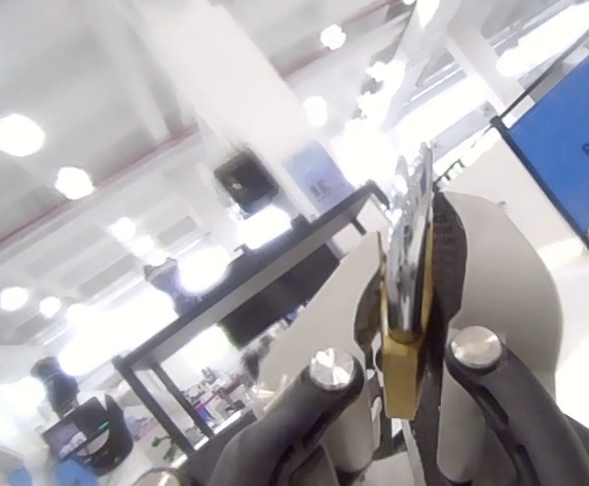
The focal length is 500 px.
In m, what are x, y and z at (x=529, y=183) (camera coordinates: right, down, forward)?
(1.718, -0.450, 3.424)

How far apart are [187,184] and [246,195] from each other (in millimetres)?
2518

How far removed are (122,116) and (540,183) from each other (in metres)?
3.868

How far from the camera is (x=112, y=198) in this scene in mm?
5984

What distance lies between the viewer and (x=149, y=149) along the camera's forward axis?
5.768m

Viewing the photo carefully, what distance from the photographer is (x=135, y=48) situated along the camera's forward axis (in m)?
4.474

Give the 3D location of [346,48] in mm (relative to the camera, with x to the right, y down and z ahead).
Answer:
(559, -2198, 5600)

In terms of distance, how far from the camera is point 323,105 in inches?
232.26

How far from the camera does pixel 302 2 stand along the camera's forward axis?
15.746 feet

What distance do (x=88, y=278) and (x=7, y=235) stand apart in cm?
138.1

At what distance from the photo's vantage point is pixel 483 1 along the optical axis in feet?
18.538

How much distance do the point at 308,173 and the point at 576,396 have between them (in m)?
2.929

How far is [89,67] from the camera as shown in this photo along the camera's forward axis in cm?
438.3

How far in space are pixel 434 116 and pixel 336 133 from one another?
129.3 cm

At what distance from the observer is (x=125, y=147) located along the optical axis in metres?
5.569

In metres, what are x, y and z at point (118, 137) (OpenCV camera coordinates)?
(-1.697, -1.041, 5.361)

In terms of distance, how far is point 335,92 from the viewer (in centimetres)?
584.9
